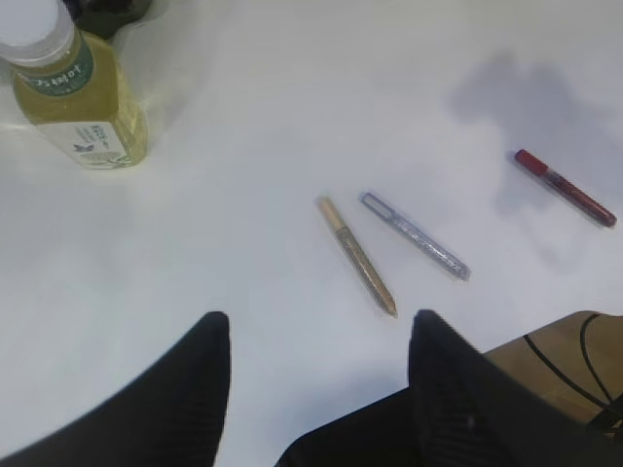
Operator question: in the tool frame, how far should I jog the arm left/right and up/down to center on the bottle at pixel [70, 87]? left: 14.0 centimeters / up: 4.4 centimeters
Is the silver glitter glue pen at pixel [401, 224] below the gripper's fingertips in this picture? no
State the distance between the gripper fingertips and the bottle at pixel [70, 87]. 23.1 centimeters
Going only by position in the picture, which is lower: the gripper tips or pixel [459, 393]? pixel [459, 393]
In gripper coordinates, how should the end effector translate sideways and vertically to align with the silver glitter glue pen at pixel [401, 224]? right: 8.1 centimeters / down: 9.7 centimeters
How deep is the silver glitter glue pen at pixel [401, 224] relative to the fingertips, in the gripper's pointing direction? 32.4 centimeters
